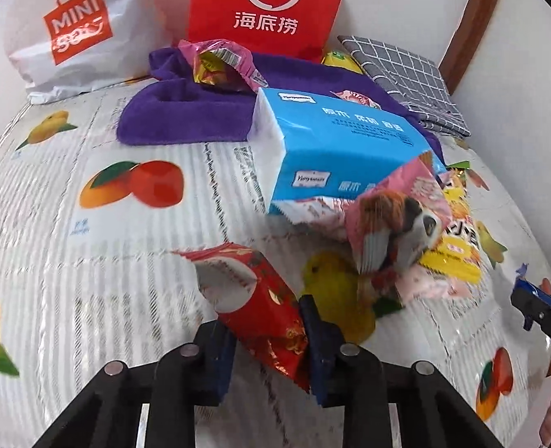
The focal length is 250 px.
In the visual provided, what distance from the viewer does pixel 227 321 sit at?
0.270ft

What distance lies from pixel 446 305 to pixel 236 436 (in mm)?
169

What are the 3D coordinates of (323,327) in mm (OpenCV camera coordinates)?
(18, 39, 89)

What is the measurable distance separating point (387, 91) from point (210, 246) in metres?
0.393

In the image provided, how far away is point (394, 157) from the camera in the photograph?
0.158 m

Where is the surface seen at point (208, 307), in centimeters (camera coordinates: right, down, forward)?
(-3.5, 4.3, 12.4)

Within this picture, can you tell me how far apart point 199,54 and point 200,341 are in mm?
258

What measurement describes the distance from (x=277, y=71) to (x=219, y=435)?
422 mm

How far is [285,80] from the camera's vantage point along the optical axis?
338 millimetres

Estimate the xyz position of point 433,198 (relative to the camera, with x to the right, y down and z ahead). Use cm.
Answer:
(8.5, -1.5, 11.7)

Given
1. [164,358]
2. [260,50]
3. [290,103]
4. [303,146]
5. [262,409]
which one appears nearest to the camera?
[164,358]

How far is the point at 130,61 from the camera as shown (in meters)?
0.251

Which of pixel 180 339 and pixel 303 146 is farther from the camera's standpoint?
pixel 303 146

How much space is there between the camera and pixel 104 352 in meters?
0.093

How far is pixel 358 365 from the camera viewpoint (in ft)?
0.216

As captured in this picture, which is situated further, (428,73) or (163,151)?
(428,73)

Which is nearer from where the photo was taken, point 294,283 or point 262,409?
point 262,409

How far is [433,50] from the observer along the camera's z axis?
0.477 meters

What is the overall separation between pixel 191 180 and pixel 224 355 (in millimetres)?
136

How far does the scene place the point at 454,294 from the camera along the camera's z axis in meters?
0.143

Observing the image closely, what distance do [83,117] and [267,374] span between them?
0.306 m

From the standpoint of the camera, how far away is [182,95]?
8.82 inches

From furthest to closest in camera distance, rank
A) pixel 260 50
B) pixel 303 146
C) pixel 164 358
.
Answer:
pixel 260 50 > pixel 303 146 > pixel 164 358
